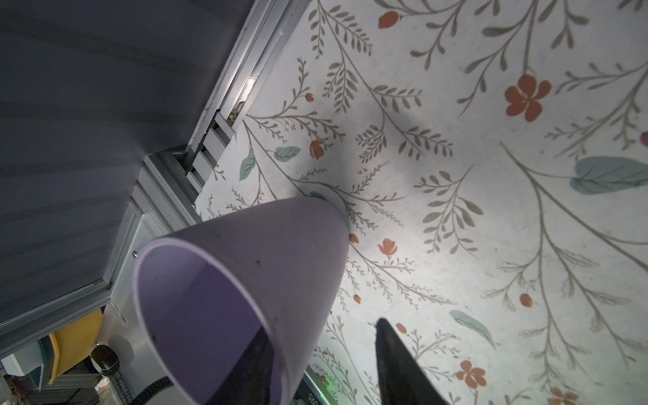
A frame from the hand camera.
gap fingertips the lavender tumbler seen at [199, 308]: 7 cm
